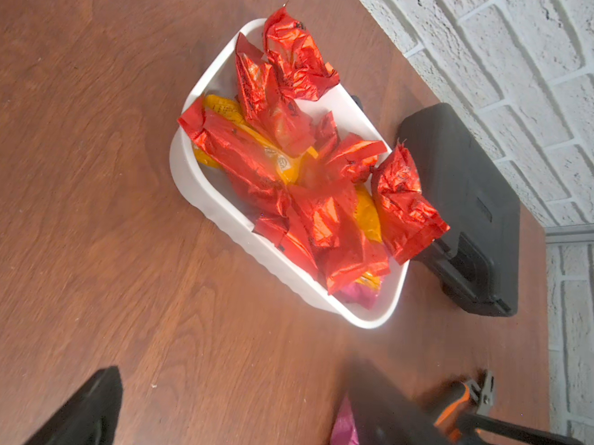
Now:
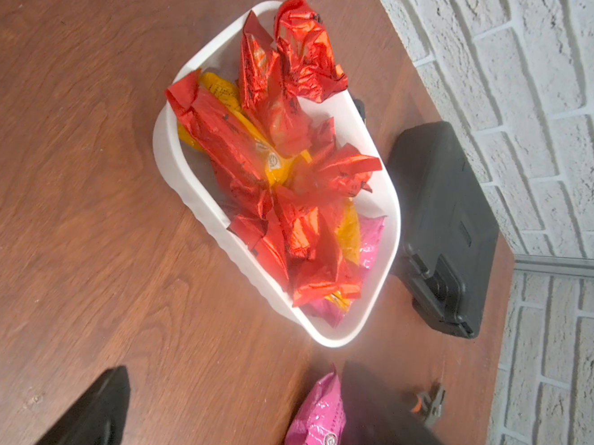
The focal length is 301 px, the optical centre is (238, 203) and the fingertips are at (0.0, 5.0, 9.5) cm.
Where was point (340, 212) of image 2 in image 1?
[354, 197]
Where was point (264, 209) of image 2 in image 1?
[283, 207]
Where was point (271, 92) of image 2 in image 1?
[270, 100]
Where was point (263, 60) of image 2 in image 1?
[257, 73]
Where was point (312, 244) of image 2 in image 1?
[334, 232]
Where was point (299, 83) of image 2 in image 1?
[294, 87]
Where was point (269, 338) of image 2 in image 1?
[299, 336]
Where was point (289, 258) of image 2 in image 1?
[315, 250]
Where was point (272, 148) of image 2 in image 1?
[279, 151]
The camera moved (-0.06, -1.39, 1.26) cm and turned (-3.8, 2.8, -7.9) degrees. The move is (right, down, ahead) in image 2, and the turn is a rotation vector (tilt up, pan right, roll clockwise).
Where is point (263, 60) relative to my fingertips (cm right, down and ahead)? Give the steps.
Same point in image 1: (257, 73)
Lens distortion: small
Without the rotation = (257, 73) rotated by (3.8, -2.8, 7.9) degrees = (262, 52)
Shift in y = 52 - 60 = -8 px, too small to triangulate
Depth by eye ≈ 21.3 cm
Right of the camera ≈ 1.8 cm
Down from the camera ≈ -9.5 cm
Offset = (right, down, depth) - fingertips = (1.8, -9.5, 21.3) - (0.0, 5.0, 9.5) = (1.8, -14.5, 11.8) cm
Would closing now pinch that exact spot? no
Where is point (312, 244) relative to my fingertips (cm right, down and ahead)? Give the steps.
Same point in image 1: (334, 232)
Lens distortion: small, but non-square pixels can throw off triangulation
Depth by eye ≈ 22.2 cm
Right of the camera ≈ 5.5 cm
Down from the camera ≈ 2.8 cm
Offset = (right, down, depth) - fingertips = (5.5, 2.8, 22.2) - (0.0, 5.0, 9.5) = (5.5, -2.2, 12.7) cm
Would closing now pinch that exact spot? no
